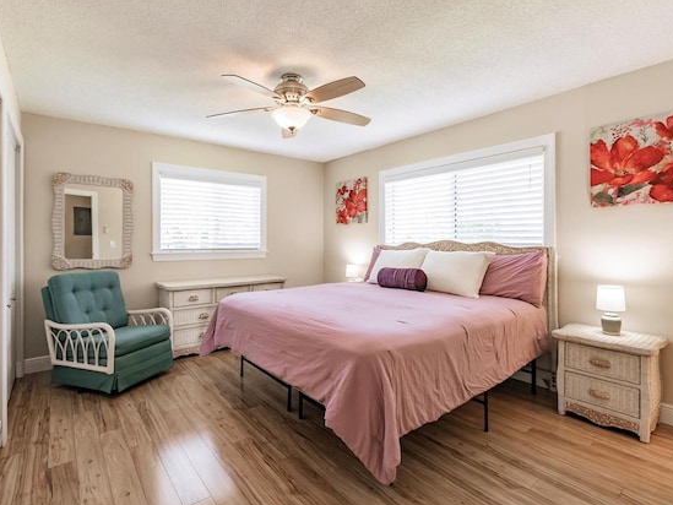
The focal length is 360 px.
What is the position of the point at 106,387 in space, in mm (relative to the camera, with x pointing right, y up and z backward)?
(-1845, -1083, -2802)

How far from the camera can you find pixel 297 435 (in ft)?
7.70

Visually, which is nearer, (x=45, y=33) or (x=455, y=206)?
(x=45, y=33)

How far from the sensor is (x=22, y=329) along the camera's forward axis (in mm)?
3253

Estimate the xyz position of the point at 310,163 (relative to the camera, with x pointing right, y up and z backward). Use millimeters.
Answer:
(-403, 1365, -5445)

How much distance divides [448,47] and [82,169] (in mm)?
3627

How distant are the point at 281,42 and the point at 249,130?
181 centimetres

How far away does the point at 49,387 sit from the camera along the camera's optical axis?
3.00 meters

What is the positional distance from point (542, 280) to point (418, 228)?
1511mm

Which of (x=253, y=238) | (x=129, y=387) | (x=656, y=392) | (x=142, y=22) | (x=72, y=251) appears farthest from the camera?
(x=253, y=238)

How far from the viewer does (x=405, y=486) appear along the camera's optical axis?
189cm

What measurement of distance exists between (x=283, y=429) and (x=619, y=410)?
7.33 ft

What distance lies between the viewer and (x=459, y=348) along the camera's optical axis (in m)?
2.13

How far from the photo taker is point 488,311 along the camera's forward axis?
8.38 ft

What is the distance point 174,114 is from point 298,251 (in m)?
2.54

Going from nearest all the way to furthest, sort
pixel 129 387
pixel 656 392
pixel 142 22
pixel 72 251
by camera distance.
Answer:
pixel 142 22
pixel 656 392
pixel 129 387
pixel 72 251

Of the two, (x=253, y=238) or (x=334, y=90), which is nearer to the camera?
(x=334, y=90)

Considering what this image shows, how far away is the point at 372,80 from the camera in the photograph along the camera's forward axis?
9.08 feet

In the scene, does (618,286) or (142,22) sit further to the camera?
(618,286)

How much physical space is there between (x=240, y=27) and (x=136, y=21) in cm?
59

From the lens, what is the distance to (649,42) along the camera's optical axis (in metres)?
2.31

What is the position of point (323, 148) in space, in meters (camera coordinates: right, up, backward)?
(-0.19, 1.38, -4.72)

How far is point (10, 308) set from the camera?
2.69 m
